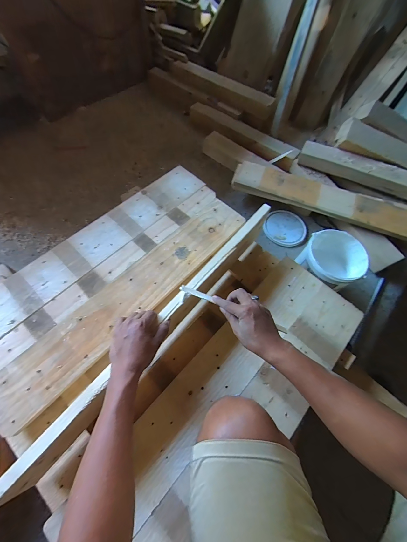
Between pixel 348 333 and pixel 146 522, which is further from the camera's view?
pixel 348 333

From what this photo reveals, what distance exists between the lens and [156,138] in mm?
1232

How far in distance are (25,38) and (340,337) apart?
5.324 feet

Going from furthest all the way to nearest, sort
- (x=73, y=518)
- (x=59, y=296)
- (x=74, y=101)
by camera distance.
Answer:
(x=74, y=101), (x=59, y=296), (x=73, y=518)

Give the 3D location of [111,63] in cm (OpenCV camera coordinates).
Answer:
(-50.3, -113.9, 126.6)

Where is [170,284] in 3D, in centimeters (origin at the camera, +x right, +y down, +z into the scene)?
(-9.2, 3.7, 63.8)

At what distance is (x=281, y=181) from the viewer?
989 mm

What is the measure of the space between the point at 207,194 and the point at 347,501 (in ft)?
3.68

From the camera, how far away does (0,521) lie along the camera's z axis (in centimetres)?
53.6

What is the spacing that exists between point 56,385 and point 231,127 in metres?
1.35

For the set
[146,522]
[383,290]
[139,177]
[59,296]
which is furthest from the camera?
[139,177]

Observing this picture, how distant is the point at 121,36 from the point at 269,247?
1.37 metres

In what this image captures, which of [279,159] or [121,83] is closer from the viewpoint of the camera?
[279,159]

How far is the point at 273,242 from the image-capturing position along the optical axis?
953mm

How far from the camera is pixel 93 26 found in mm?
1115

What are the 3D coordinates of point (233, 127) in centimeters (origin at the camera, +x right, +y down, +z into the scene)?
(16.2, -77.2, 124.2)

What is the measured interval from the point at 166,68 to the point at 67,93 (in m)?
0.62

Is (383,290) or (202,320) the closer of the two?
(202,320)

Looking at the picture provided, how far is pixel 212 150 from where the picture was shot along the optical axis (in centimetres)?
112.5

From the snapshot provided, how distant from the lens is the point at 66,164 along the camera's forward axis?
1104 mm

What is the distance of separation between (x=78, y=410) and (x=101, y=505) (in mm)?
165

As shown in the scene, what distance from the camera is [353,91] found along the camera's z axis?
1.22 m

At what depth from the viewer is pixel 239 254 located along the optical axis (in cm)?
72.1
